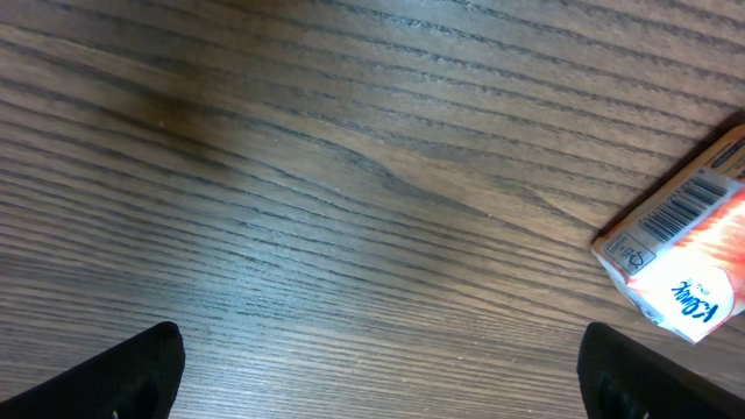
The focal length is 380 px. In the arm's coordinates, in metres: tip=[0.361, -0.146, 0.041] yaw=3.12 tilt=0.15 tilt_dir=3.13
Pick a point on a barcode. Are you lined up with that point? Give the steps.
Barcode: at (696, 196)
Where the gripper would land: (350, 243)
Gap right in the picture ~ 0.123 m
Gap up in the picture ~ 0.020 m
Picture right, in the arm's axes = (cos(yaw), sin(yaw)) = (cos(3.12), sin(3.12)) = (-1.000, 0.022)
Picture up, in the arm's axes = (-sin(yaw), cos(yaw)) = (-0.022, -1.000)
Move = gap right * picture right + gap up * picture up = 0.123 * (-1.000, 0.022) + 0.020 * (-0.022, -1.000) = (-0.123, -0.017) m
Goal = tip + move = (0.361, -0.146) + (-0.123, -0.017) = (0.238, -0.163) m
Length of the move = sqrt((-0.123)**2 + (-0.017)**2) = 0.124 m
Lined up (within 0.02 m)? 0.124 >= 0.02, so no
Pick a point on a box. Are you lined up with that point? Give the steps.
Box: at (671, 251)
Where the gripper would land: (350, 243)
Gap right in the picture ~ 0.111 m
Gap up in the picture ~ 0.002 m
Picture right, in the arm's axes = (cos(yaw), sin(yaw)) = (cos(3.12), sin(3.12)) = (-1.000, 0.022)
Picture up, in the arm's axes = (-sin(yaw), cos(yaw)) = (-0.022, -1.000)
Move = gap right * picture right + gap up * picture up = 0.111 * (-1.000, 0.022) + 0.002 * (-0.022, -1.000) = (-0.111, 0.000) m
Goal = tip + move = (0.361, -0.146) + (-0.111, 0.000) = (0.250, -0.146) m
Length of the move = sqrt((-0.111)**2 + 0.000**2) = 0.111 m
Lined up (within 0.02 m)? 0.111 >= 0.02, so no
